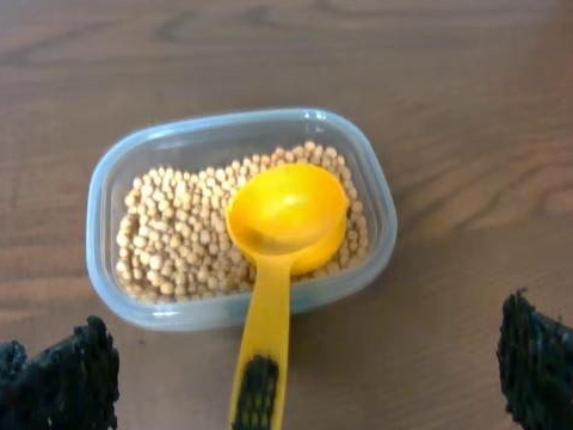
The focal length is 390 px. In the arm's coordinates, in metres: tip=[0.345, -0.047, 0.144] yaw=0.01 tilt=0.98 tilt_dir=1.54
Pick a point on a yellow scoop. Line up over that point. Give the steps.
Yellow scoop: at (287, 210)
Where the gripper would land: (284, 390)
Gap right in the picture ≈ 0.000 m
Gap up in the picture ≈ 0.101 m
Picture right, in the arm's axes = (cos(yaw), sin(yaw)) = (cos(0.01), sin(0.01)) = (1.000, 0.010)
Picture up, in the arm's axes = (-sin(yaw), cos(yaw)) = (-0.010, 1.000)
Move = gap right × picture right + gap up × picture up = 0.000 × (1.000, 0.010) + 0.101 × (-0.010, 1.000) = (-0.001, 0.101) m
Goal = tip + move = (0.345, -0.047) + (-0.001, 0.101) = (0.344, 0.054) m
Distance to move = √((-0.001)² + 0.101²) = 0.101 m
Lined up before the move (within 0.02 m)? 0.101 ≥ 0.02, so no
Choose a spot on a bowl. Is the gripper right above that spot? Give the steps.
Bowl: at (193, 143)
Where the gripper would land: (284, 390)
Gap right in the picture ≈ -0.058 m
Gap up in the picture ≈ 0.140 m
Picture right, in the arm's axes = (cos(yaw), sin(yaw)) = (cos(0.01), sin(0.01)) = (1.000, 0.010)
Picture up, in the arm's axes = (-sin(yaw), cos(yaw)) = (-0.010, 1.000)
Move = gap right × picture right + gap up × picture up = -0.058 × (1.000, 0.010) + 0.140 × (-0.010, 1.000) = (-0.059, 0.139) m
Goal = tip + move = (0.345, -0.047) + (-0.059, 0.139) = (0.286, 0.092) m
Distance to move = √((-0.059)² + 0.139²) = 0.151 m
Lined up (within 0.02 m)? 0.151 ≥ 0.02, so no
